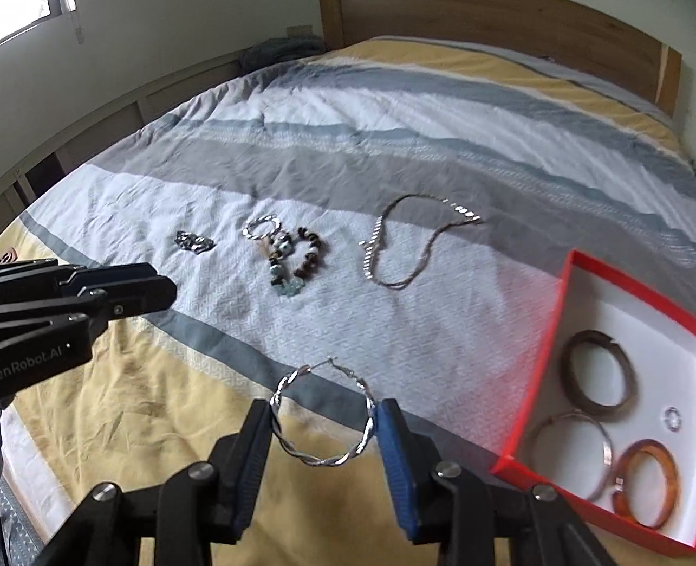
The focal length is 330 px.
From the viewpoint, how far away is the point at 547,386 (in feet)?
0.666

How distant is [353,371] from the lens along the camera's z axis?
8.56 inches

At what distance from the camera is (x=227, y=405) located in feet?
0.669

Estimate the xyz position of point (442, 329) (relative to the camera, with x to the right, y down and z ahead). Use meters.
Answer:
(0.071, 0.033, 0.241)

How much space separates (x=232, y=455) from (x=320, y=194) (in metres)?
0.337

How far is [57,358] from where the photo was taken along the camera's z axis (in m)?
0.078

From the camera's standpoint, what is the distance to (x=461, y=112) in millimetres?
616

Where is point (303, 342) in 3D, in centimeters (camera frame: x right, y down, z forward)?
(-3.3, 4.3, 23.8)

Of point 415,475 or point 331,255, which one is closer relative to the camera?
point 415,475

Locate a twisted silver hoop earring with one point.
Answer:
(325, 421)

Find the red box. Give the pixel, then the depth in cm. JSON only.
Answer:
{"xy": [535, 384], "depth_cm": 17.5}

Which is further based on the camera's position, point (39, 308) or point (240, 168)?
point (240, 168)

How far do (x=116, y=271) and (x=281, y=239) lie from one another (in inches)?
7.12

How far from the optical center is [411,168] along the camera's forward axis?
16.22 inches

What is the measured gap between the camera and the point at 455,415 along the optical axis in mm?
193

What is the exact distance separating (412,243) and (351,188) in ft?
0.397

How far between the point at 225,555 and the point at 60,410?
20.2 centimetres

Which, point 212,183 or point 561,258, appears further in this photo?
point 212,183

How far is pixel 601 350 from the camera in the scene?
217mm
